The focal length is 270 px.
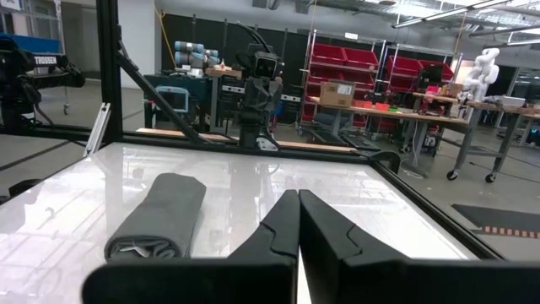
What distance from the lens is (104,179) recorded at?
1.693 feet

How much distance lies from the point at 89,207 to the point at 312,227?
1.496ft

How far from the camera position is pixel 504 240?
1.958 meters

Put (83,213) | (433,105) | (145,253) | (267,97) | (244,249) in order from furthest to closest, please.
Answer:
(433,105) > (267,97) > (83,213) > (145,253) > (244,249)

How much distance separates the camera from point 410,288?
0.118ft

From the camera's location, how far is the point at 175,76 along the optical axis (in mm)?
2743

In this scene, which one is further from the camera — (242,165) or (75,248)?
(242,165)

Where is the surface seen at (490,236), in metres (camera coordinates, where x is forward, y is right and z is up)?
(1.988, 1.626, -0.610)

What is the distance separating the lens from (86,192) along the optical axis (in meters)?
0.463

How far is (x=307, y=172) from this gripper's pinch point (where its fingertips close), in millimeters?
584

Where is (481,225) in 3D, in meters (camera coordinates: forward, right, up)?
(2.129, 1.668, -0.573)

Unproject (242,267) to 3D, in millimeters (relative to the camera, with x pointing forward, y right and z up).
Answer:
(35, -4, -14)

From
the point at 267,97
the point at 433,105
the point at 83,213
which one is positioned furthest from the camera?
the point at 433,105

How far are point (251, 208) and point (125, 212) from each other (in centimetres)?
20.7

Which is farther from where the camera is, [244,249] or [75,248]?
[75,248]

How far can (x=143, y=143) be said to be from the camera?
2.438 ft

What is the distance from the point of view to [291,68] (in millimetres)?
4076

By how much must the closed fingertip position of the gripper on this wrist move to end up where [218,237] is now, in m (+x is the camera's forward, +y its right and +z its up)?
(0.295, -0.086, -0.107)

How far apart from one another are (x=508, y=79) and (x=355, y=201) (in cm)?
560.5

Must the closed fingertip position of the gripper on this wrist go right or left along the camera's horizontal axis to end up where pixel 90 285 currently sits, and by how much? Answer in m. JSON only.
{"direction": "left", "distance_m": 0.034}

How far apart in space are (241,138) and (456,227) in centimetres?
53.7

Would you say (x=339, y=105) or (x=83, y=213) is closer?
(x=83, y=213)

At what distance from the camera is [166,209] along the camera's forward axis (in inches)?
14.34

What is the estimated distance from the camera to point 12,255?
31.0cm

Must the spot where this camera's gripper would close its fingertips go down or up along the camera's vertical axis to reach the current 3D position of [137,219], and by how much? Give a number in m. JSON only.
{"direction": "down", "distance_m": 0.063}

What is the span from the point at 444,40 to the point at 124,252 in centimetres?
569.9

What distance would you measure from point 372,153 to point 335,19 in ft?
14.460
